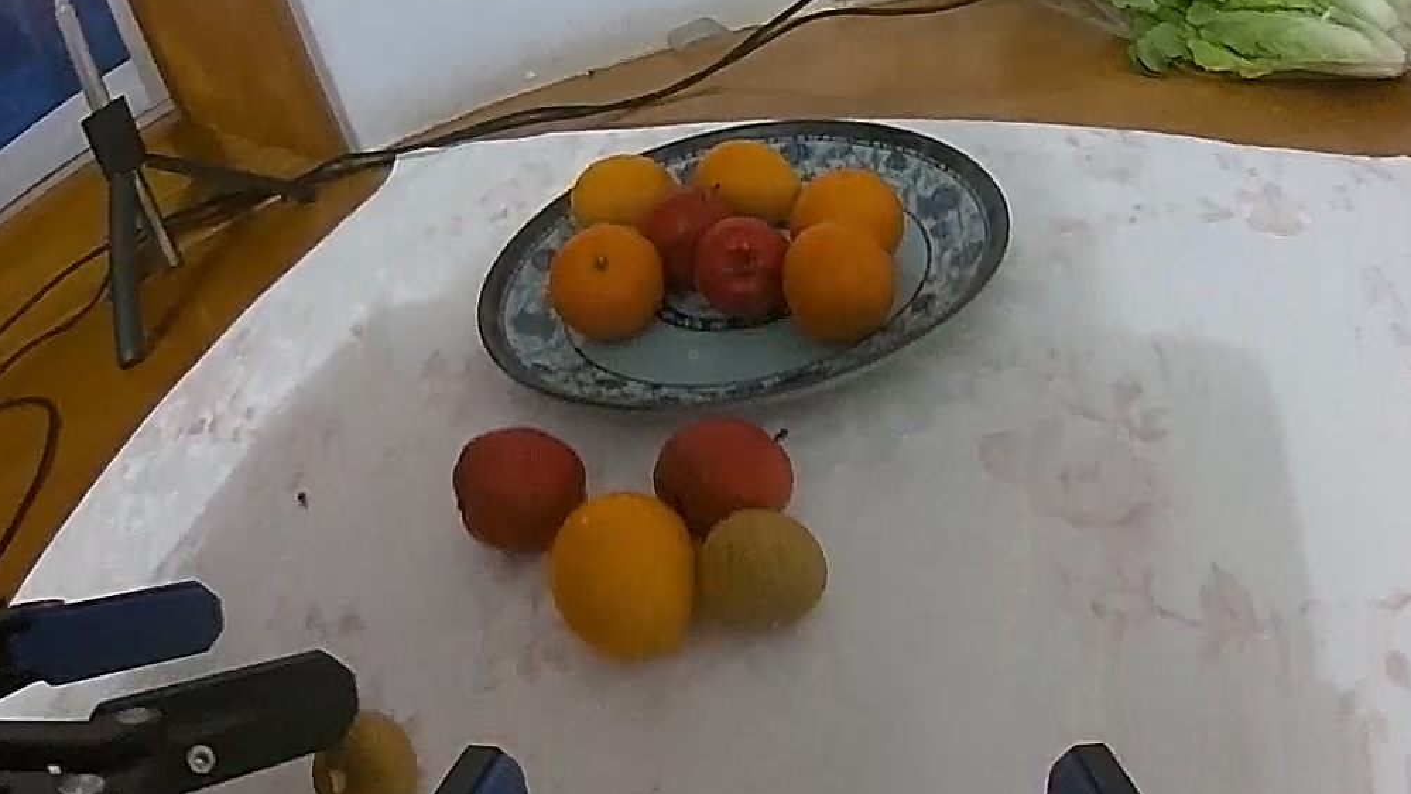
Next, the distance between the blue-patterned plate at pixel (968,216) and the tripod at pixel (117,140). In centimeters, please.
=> 46.6 cm
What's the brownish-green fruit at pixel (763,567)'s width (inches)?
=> 1.1 in
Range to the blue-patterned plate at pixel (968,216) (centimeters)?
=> 27.0 cm
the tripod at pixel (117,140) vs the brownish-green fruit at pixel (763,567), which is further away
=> The tripod
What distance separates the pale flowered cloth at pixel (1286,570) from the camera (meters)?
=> 0.179 m
